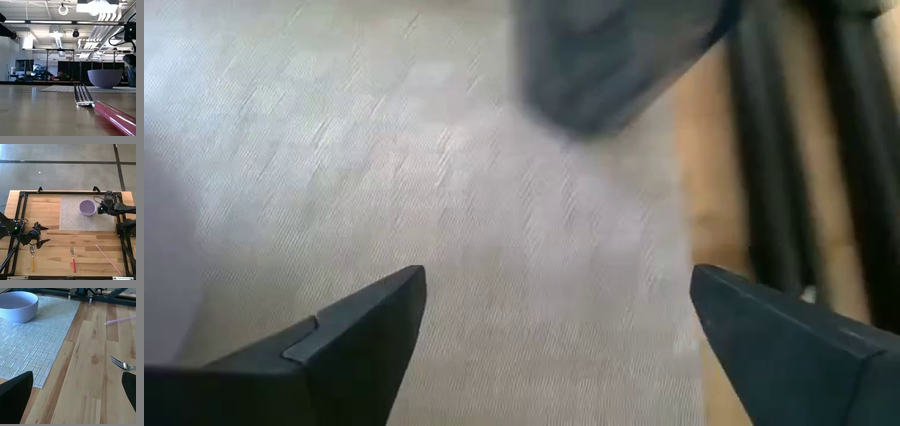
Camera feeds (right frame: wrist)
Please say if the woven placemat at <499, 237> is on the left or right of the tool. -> Left
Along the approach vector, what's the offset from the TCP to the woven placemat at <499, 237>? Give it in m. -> Approximately 0.059 m
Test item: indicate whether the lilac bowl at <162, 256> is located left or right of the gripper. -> Left
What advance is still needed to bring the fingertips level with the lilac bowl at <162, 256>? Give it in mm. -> Approximately 44 mm
